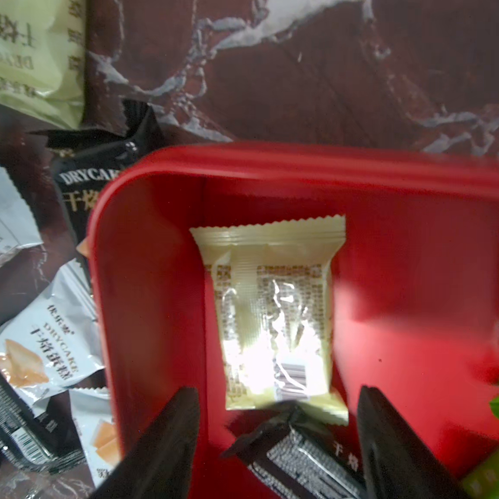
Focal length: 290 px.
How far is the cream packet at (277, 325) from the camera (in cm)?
11.3
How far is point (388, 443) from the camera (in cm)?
7.2
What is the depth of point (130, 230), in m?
0.074
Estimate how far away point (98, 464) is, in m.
0.165
